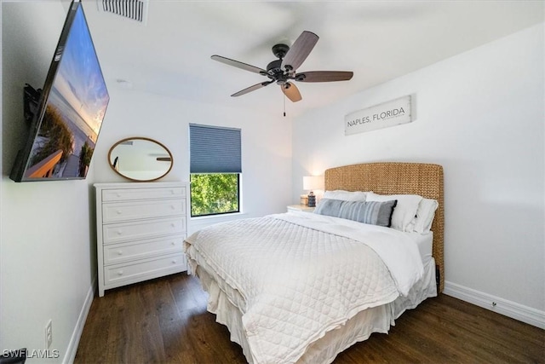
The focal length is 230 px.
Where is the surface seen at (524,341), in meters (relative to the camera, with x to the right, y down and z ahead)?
(1.91, 1.20, 1.75)

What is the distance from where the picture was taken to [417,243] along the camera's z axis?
2.15 m

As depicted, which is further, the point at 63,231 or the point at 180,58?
the point at 180,58

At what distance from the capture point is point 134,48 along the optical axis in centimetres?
214

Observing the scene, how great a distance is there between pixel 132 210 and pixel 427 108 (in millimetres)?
3613

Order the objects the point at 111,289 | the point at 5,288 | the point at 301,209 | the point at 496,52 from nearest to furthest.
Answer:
the point at 5,288
the point at 496,52
the point at 111,289
the point at 301,209

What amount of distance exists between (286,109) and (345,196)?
6.29ft

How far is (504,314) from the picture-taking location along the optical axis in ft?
6.81

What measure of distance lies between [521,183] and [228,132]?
3586mm

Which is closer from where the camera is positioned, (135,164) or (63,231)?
(63,231)

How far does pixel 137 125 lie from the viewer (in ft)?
10.5

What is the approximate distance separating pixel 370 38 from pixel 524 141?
5.20ft

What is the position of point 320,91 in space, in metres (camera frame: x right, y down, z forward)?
(0.68, -1.28, 3.28)

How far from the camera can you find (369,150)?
3.22 m

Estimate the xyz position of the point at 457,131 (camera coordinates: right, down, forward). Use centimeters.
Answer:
(190, -51, 238)

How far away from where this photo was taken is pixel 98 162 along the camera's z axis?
9.76 ft

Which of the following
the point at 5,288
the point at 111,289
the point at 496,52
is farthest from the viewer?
the point at 111,289

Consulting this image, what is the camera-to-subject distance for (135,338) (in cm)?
186

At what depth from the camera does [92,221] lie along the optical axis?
273 centimetres

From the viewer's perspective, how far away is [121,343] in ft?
5.90

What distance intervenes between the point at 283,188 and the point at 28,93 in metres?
3.78

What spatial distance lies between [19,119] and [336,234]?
6.79ft
